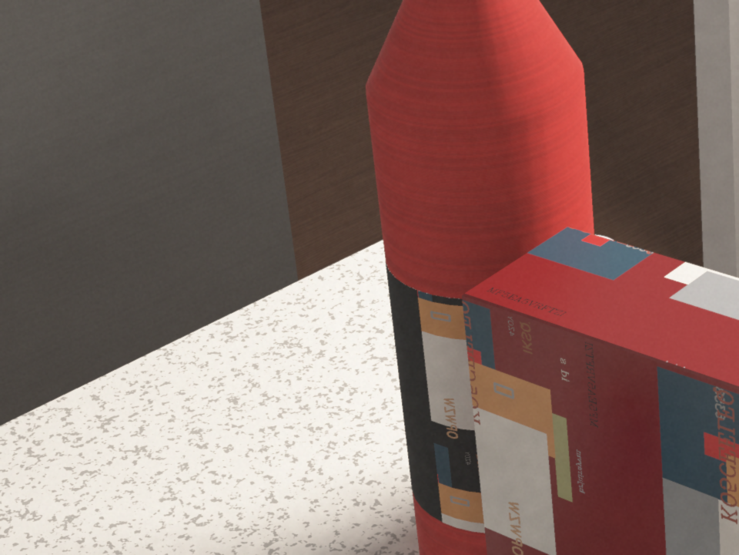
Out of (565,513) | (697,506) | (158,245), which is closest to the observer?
(697,506)

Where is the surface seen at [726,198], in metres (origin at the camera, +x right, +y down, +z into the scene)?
(0.490, -0.108, 2.970)

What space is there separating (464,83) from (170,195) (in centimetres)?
55.8

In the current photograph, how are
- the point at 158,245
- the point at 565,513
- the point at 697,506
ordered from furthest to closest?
the point at 158,245 → the point at 565,513 → the point at 697,506

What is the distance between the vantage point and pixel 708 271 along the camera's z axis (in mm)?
789

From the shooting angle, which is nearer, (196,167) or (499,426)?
(499,426)

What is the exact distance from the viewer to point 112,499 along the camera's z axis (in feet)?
3.453

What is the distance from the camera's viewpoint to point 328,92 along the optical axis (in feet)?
12.666

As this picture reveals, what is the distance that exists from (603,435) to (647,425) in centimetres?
2.3

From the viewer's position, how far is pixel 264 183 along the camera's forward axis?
4.637 feet

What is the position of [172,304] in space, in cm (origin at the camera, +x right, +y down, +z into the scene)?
(-12.7, 1.7, 139.4)

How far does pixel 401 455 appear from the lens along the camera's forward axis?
1059 mm

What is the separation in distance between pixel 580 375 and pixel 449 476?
164mm

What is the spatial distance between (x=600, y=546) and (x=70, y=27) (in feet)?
1.962

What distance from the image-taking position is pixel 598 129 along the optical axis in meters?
3.604

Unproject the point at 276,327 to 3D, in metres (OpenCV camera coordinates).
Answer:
(-0.051, 0.028, 1.184)

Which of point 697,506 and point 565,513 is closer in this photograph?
point 697,506

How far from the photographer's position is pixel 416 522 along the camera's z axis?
96.5cm

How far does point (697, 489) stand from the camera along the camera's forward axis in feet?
2.468

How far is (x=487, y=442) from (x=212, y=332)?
15.40 inches

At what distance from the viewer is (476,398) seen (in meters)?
0.814

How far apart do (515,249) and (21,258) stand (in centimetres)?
52.1
